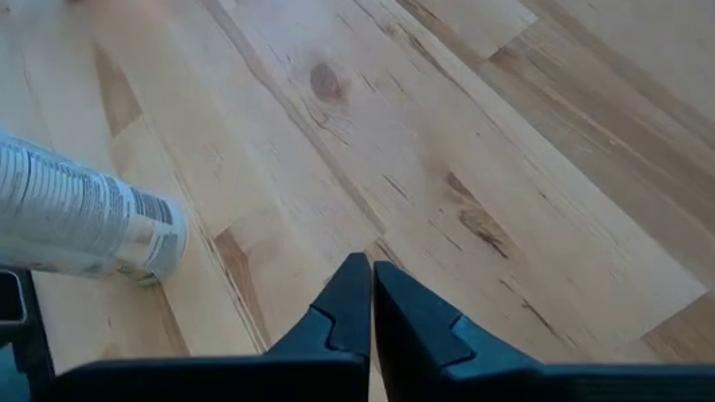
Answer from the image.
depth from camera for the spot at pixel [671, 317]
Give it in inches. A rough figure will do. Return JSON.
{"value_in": 7}

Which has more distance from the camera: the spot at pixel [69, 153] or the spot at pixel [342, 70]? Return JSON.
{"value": "spot at pixel [69, 153]"}

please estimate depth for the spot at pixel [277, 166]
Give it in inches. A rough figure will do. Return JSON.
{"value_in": 10}

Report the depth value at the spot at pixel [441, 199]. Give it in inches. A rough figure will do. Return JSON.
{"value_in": 9}

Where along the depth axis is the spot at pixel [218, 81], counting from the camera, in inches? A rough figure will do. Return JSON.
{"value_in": 12}

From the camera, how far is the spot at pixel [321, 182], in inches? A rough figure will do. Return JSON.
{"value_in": 10}

